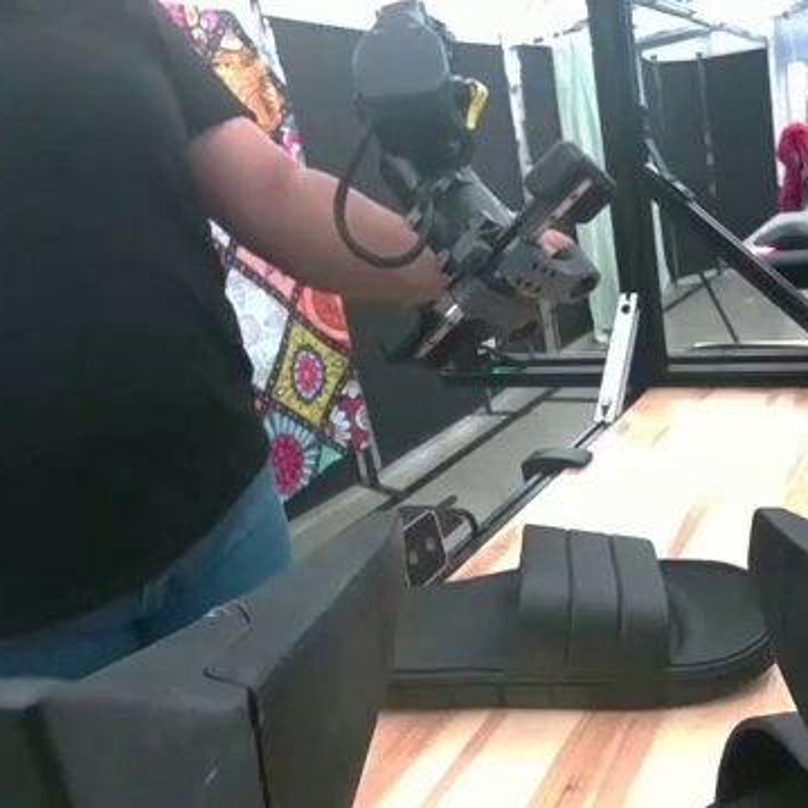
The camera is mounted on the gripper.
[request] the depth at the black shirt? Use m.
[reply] ~0.439 m
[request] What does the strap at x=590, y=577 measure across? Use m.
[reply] ~0.073 m
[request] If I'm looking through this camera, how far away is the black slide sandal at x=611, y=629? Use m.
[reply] ~0.358 m
